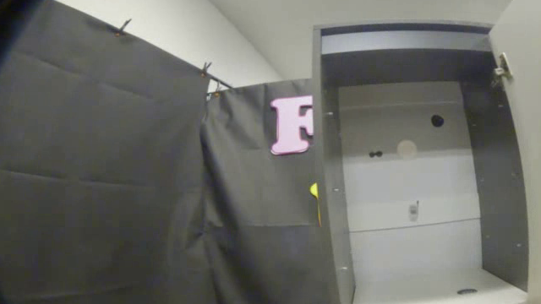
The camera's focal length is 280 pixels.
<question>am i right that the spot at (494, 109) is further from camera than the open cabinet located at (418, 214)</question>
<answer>no</answer>
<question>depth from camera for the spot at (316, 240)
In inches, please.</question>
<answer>43.4 in</answer>
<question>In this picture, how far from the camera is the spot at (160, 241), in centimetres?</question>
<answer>103.6 cm</answer>
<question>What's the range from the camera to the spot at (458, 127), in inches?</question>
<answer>26.0 in</answer>
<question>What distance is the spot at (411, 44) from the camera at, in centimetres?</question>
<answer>51.3 cm</answer>
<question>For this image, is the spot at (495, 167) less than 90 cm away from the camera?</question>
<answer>yes</answer>
